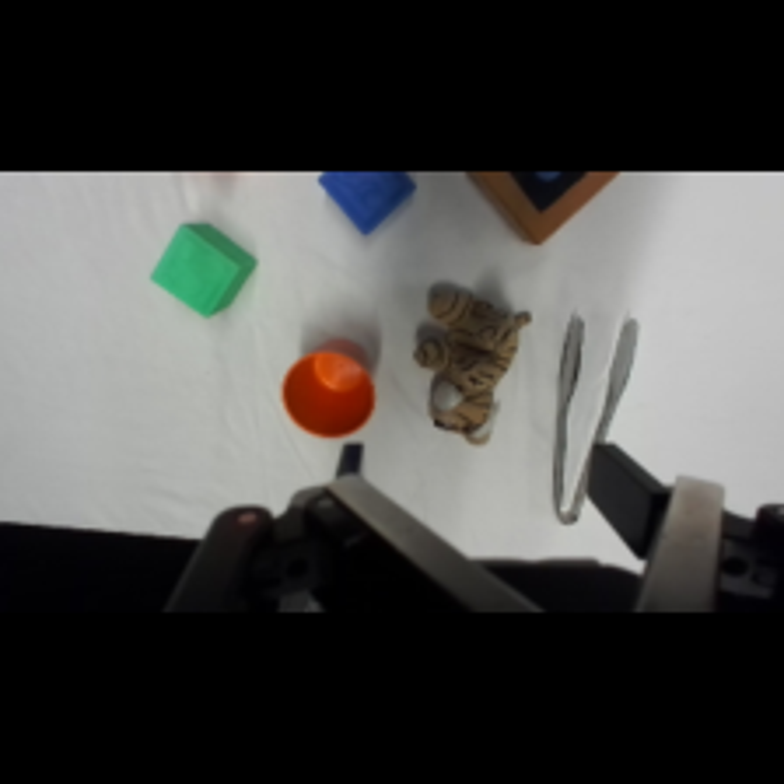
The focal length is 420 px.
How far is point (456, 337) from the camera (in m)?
0.40
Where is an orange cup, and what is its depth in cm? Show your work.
Position in the image: (327, 393)
Opposite edges: (281, 393), (372, 393)
Size in the image = 372 - 281 = 91 px
True size ~ 8.9 cm
Distance from the camera = focal length * true size / size in the image = 420 * 8.9 / 91 = 41.1 cm
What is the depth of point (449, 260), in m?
0.40
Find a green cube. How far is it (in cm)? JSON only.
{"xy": [204, 267], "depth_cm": 35.9}
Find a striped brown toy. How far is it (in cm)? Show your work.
Position in the image: (470, 355)
Opposite edges: (438, 423), (482, 298)
Size in the image = sqrt((482 - 438)**2 + (423 - 298)**2) = 133 px
True size ~ 13.0 cm
Distance from the camera = focal length * true size / size in the image = 420 * 13.0 / 133 = 41.1 cm
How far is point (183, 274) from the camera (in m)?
0.36
